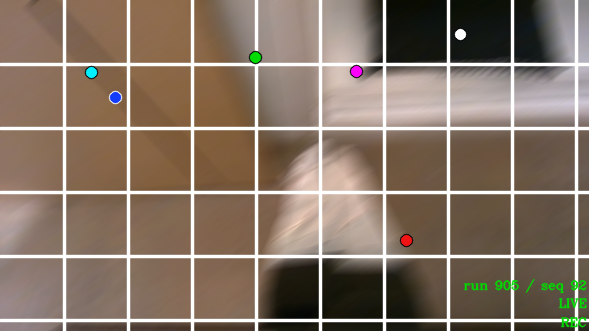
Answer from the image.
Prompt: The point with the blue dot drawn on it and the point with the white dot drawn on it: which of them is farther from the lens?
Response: The point with the white dot drawn on it

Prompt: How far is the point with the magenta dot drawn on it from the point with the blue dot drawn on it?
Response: 0.586 meters

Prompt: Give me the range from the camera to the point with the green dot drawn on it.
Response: 0.517 meters

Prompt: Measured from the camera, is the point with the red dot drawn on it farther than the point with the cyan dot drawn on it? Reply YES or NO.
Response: YES

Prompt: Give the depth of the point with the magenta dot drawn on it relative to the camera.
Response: 0.794 meters

